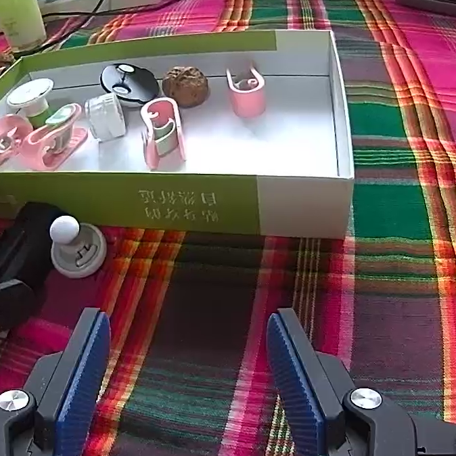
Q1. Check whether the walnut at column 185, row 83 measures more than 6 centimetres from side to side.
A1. no

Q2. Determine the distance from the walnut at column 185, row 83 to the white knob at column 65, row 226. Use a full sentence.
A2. The white knob at column 65, row 226 lies at a distance from the walnut at column 185, row 83 of about 128 millimetres.

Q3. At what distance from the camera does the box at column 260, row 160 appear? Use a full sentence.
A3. Relative to the camera, the box at column 260, row 160 sits at a depth of 214 millimetres.

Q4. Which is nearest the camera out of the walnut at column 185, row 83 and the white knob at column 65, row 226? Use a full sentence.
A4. Comparing the walnut at column 185, row 83 with the white knob at column 65, row 226, the nearer to the camera is the white knob.

